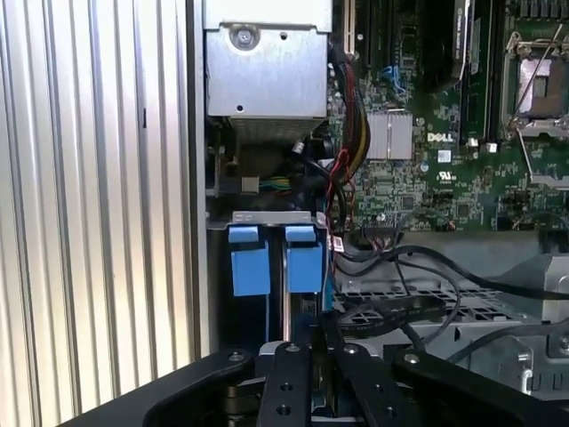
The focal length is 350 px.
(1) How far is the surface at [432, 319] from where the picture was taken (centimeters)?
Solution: 28.0cm
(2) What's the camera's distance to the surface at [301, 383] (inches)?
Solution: 3.6in
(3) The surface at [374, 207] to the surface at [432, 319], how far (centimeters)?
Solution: 11.4cm
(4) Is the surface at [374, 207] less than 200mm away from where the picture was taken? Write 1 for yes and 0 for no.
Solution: 0
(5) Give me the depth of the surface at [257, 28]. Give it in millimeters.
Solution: 178mm
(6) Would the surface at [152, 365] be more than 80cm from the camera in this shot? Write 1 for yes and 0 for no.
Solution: 0
